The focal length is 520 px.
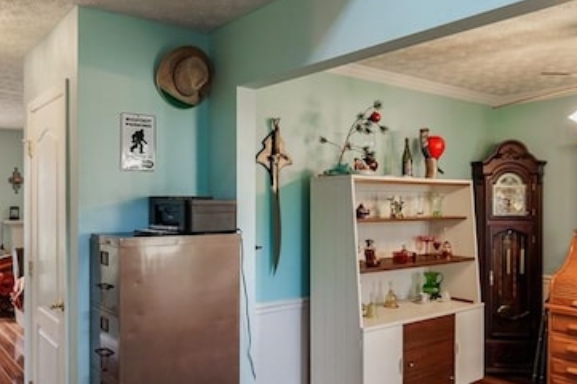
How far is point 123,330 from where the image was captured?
223cm

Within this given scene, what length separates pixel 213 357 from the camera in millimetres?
2515

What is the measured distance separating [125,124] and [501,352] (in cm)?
363

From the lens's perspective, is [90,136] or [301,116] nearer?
[90,136]

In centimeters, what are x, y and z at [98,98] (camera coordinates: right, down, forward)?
(-96, -47, 260)

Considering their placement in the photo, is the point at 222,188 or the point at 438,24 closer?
the point at 438,24

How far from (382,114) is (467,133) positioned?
1123 millimetres

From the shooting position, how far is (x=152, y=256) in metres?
2.32

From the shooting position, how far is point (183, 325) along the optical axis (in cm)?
242

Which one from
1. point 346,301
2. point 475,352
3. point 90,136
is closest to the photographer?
point 90,136

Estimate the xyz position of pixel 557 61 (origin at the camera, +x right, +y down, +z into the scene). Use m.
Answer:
(1.84, -0.89, 3.77)

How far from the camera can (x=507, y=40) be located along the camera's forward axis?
3.30m

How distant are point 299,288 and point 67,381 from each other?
158cm

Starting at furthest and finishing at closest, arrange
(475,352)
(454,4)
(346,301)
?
(475,352) > (346,301) > (454,4)

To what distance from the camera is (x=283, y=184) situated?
3.46 metres

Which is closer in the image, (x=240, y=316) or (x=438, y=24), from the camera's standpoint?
(x=438, y=24)

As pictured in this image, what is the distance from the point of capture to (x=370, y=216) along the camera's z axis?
3757mm

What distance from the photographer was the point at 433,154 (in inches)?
159

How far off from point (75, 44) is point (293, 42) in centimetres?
108

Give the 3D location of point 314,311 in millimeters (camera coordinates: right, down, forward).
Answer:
(165, 797, 3435)

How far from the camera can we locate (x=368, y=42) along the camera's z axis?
6.99 feet

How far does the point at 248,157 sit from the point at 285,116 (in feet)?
2.41

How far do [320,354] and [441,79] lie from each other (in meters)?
2.33
